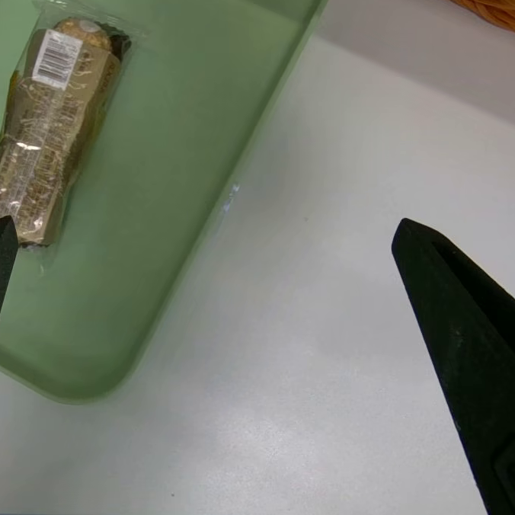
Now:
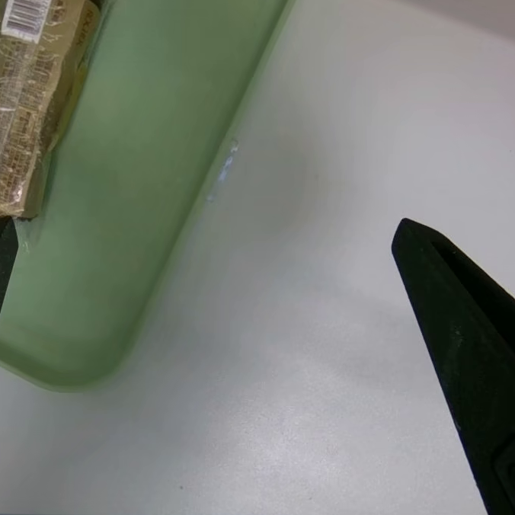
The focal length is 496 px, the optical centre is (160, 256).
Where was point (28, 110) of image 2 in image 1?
[53, 150]
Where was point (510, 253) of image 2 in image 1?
hidden
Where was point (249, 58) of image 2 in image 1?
[252, 110]
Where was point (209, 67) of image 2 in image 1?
[216, 116]
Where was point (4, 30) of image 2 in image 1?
[34, 76]
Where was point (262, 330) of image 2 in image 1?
[253, 355]
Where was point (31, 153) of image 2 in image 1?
[53, 188]
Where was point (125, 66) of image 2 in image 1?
[140, 111]
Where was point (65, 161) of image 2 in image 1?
[81, 194]
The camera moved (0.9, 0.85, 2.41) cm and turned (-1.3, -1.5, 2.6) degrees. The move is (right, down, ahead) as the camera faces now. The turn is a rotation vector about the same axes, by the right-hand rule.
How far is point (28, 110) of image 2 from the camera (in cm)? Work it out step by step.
In image 1: (53, 150)
Lens distortion: small
Without the rotation = (53, 150) rotated by (1.3, 1.5, -2.6) degrees = (61, 143)
Parallax in x = 61 - 28 = 33 px
Pixels from centre = 61 - 160 = -99 px
Depth = (focal length * move right - pixels from centre * move ahead) / parallax = (496 * 0.9 - (-99) * 2.41) / 33 = (446.4 - (-238.59)) / 33 = 684.99 / 33 = 20.8 cm
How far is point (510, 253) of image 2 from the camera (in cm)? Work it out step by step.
In image 1: hidden, so can't triangulate
Depth: about 21.5 cm
